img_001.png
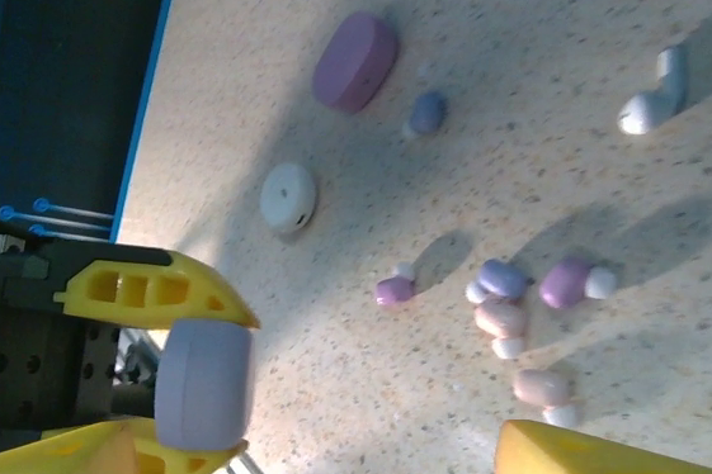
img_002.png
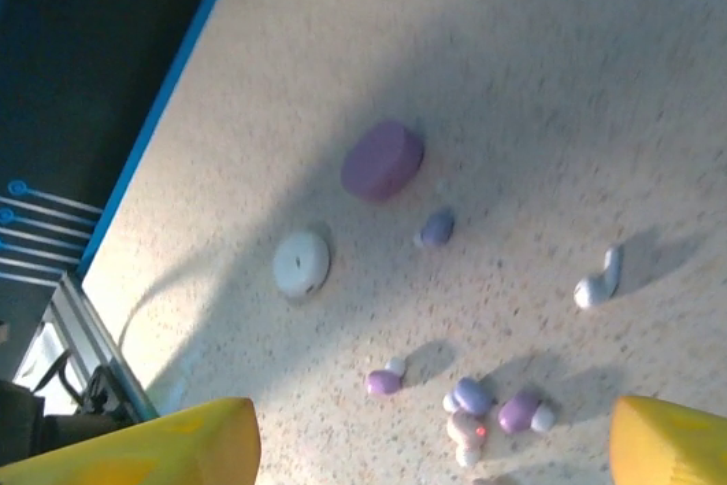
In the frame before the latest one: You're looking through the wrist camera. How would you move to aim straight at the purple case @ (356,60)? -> Shift 1.0 inches to the right and 2.0 inches up.
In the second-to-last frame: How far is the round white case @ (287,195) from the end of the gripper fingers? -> The gap is 10.0 inches.
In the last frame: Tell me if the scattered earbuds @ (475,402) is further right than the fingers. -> yes
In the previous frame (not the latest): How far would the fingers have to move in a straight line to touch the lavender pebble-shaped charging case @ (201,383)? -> Estimated at 2.4 inches.
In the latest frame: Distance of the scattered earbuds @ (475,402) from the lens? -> Close to 10.9 inches.
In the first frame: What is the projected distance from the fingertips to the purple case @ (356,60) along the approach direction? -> 9.6 inches from the fingertips.
